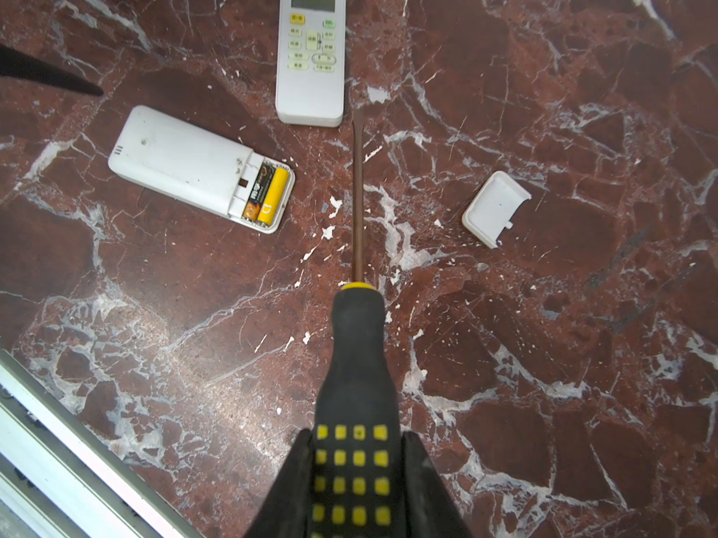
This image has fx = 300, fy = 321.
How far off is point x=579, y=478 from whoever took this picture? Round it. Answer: Roughly 25 cm from the viewpoint.
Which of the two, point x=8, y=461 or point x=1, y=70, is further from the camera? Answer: Point x=8, y=461 is further.
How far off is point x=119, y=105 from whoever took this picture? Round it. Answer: Looks like 24 cm.
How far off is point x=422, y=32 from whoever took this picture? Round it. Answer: 28 cm.
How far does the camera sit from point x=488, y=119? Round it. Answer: About 28 cm.
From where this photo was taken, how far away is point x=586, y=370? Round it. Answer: About 26 cm.
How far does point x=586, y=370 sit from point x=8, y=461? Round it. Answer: That's roughly 45 cm.
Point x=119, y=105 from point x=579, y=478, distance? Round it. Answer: I'd say 47 cm.
